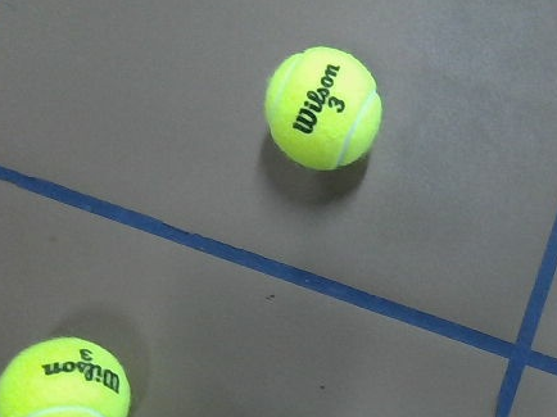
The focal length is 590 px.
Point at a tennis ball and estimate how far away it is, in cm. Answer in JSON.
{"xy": [324, 105], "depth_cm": 32.3}
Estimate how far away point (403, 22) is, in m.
0.393
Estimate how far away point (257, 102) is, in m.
0.389
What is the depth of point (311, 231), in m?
0.380
